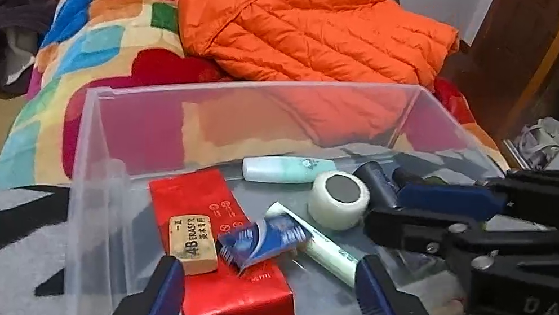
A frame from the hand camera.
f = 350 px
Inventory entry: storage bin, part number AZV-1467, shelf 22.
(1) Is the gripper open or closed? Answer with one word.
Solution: Open
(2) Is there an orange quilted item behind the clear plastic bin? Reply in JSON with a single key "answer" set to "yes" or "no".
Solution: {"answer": "yes"}
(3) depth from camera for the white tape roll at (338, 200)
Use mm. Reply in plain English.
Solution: The range from the camera to the white tape roll at (338, 200) is 234 mm.
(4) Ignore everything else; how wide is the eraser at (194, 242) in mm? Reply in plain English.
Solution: Measured across, the eraser at (194, 242) comes to 25 mm.
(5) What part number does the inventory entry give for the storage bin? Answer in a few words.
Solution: AZV-1467
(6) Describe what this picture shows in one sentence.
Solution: A robot gripper reaches over a clear plastic bin holding a red box, an eraser, a small blue packet, tubes and a round white object, with colourful bedding and an orange quilted item behind it.
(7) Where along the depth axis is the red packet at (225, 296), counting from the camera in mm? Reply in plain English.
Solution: The distance from the camera to the red packet at (225, 296) is 162 mm.
